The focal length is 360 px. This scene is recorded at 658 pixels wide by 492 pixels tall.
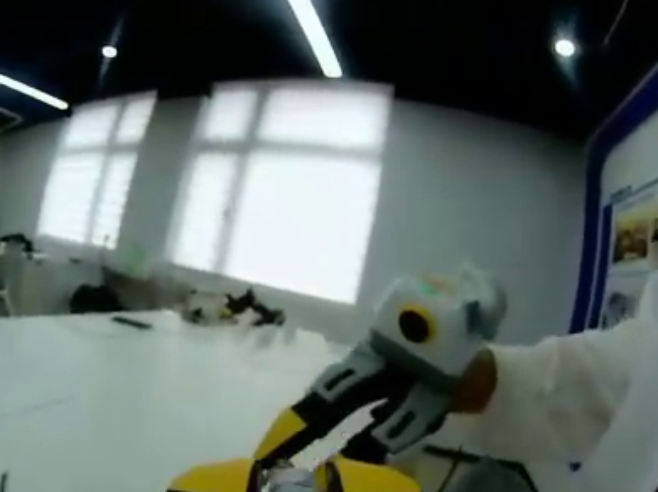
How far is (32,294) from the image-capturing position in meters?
1.95

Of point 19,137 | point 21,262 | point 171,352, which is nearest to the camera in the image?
point 171,352

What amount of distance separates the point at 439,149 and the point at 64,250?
11.519ft

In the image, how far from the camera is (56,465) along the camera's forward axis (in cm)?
31.7

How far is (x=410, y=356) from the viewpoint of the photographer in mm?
230

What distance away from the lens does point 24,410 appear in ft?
1.33

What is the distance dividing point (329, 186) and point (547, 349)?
2327 mm

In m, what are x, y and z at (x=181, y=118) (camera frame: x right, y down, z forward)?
(-1.266, -1.175, 2.845)

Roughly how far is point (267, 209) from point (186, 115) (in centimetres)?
123.1

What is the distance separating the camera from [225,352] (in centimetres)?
121.4

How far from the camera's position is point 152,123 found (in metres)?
2.90

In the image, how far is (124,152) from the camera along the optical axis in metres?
2.91

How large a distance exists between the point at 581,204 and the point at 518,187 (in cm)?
53.5

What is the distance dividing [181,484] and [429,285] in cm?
19.5

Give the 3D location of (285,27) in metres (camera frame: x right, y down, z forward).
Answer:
(-0.285, -1.756, 2.445)

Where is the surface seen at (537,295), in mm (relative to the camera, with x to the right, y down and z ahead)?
(1436, 285, 2130)

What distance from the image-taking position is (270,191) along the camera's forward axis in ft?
8.54

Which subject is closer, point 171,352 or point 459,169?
point 171,352

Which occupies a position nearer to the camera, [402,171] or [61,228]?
[402,171]

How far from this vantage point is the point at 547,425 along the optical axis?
9.42 inches

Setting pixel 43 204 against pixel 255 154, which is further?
pixel 43 204

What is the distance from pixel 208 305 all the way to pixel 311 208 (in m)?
1.17

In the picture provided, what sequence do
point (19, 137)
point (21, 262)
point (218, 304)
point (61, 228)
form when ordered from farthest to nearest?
point (19, 137), point (61, 228), point (21, 262), point (218, 304)
